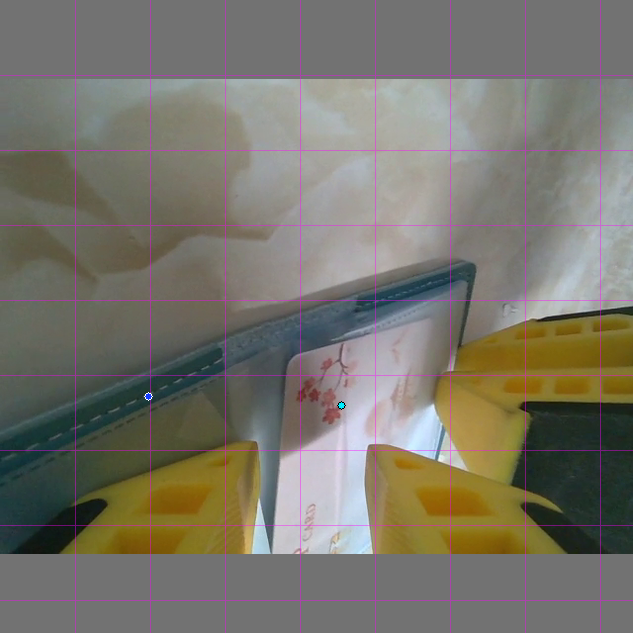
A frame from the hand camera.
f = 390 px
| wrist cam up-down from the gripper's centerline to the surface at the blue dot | up by 2.4 cm |
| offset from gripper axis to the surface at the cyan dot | right by 0.7 cm / up by 0.8 cm |
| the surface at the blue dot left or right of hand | left |
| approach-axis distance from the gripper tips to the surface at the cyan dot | 1.1 cm |
